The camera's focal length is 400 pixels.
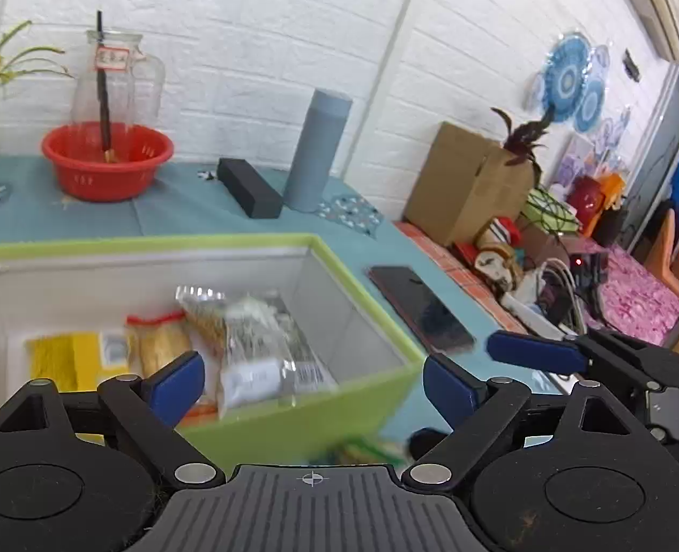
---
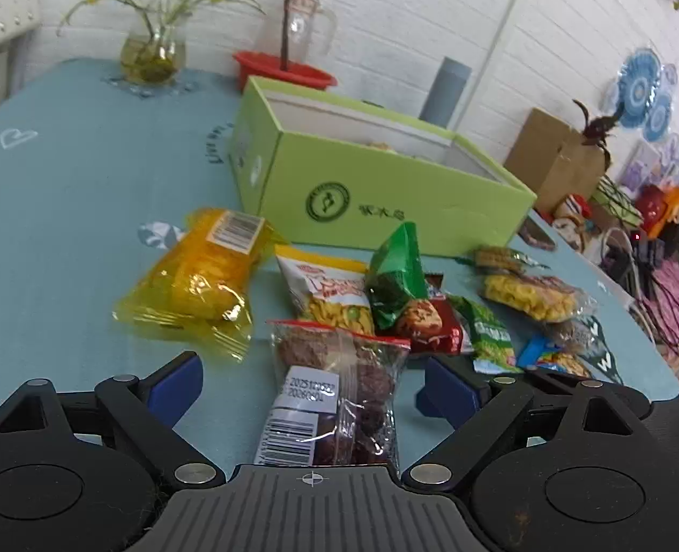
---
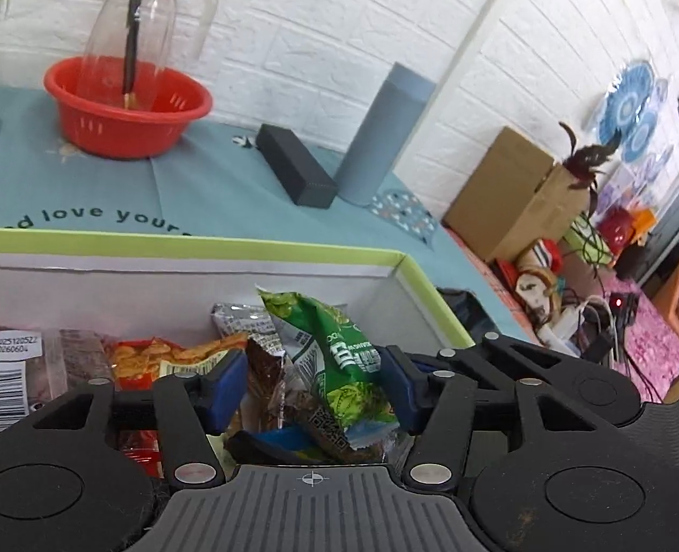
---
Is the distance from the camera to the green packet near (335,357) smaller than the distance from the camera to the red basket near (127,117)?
yes
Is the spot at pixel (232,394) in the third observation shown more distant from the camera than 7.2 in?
no
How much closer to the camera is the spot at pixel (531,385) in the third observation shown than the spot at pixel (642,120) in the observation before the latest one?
38.7 in
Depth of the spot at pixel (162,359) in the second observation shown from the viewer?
about 7.6 in
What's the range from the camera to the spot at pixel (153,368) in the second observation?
about 7.3 in
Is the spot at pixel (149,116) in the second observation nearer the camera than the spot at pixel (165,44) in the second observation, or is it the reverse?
the spot at pixel (149,116) in the second observation
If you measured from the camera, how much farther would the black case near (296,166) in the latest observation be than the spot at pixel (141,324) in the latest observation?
about 9.9 in
